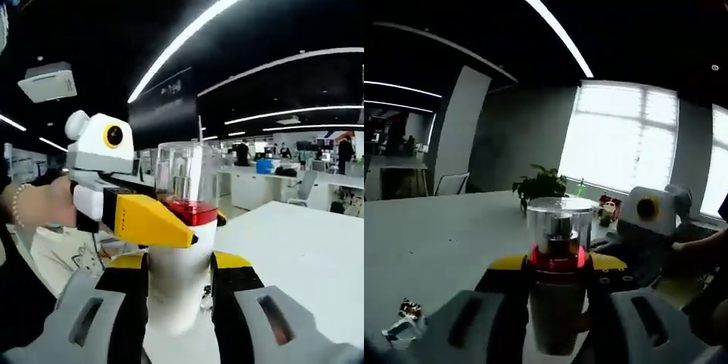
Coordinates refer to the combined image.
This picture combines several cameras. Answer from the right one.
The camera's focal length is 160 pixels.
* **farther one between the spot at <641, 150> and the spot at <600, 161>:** The spot at <600, 161>.
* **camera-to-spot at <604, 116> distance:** 2.35 meters.
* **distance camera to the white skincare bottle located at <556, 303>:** 0.09 meters.
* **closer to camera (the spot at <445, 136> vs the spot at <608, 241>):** The spot at <608, 241>.
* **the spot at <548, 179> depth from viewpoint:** 1.07 meters.
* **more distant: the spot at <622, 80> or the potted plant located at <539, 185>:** The spot at <622, 80>.
